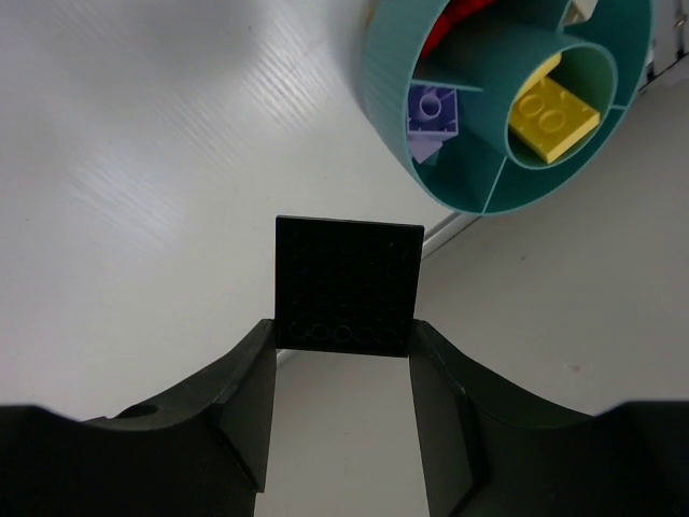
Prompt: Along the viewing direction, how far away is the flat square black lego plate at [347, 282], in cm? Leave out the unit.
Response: 14.3

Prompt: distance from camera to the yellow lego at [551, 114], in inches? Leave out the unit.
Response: 8.8

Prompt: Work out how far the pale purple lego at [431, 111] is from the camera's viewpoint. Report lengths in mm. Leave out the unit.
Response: 234

